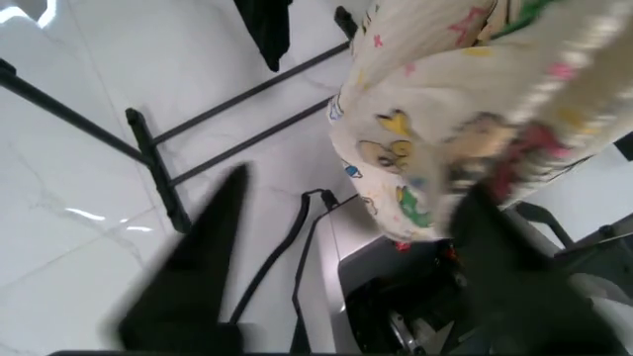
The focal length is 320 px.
The spot at (83, 81) farther than the spot at (263, 265) by (centimeters)? Answer: 15.4
What distance is the spot at (237, 69) from the camera at (centimeters)? Answer: 99.1
Is distance camera to the spot at (198, 171) smaller than 50 centimetres? (yes/no) Answer: No
Can you estimate how far the spot at (51, 44) is from the spot at (275, 109) (centimeters)? Answer: 77.0
